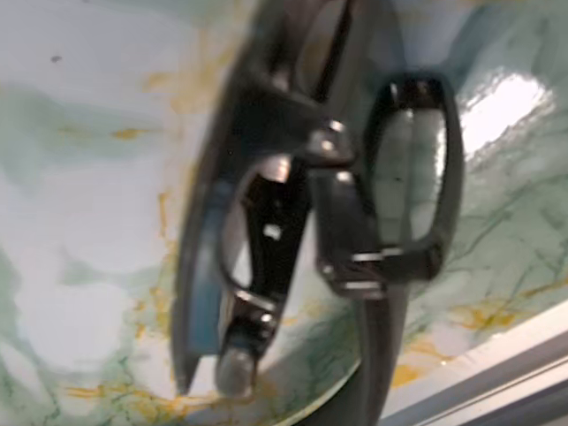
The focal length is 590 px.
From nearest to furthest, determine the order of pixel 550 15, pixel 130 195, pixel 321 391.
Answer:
1. pixel 550 15
2. pixel 130 195
3. pixel 321 391

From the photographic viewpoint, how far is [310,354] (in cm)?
15.4

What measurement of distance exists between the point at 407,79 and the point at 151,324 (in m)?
0.098

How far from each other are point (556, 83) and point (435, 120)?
0.069 feet

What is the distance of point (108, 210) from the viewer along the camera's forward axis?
0.145 m

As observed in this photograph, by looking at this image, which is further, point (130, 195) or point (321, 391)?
point (321, 391)

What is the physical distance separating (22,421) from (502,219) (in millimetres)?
176

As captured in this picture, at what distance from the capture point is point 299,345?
15.3 cm

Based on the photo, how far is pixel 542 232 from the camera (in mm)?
111

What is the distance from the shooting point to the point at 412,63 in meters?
0.100

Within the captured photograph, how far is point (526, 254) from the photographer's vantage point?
11.5cm

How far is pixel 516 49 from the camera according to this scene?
93 mm

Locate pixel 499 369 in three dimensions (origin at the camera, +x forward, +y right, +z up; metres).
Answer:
(0.138, 0.054, -0.036)

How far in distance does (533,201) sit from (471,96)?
0.024 metres

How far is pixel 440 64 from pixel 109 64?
0.205 feet

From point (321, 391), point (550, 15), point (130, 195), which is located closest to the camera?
point (550, 15)

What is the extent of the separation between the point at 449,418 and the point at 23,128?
121 mm

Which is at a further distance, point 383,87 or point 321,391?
point 321,391

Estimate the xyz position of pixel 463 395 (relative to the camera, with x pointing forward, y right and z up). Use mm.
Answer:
(148, 48, -45)

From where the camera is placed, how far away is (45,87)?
5.09 inches

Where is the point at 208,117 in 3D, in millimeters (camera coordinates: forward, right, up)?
(121, -13, 17)

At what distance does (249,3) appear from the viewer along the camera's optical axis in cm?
10.4
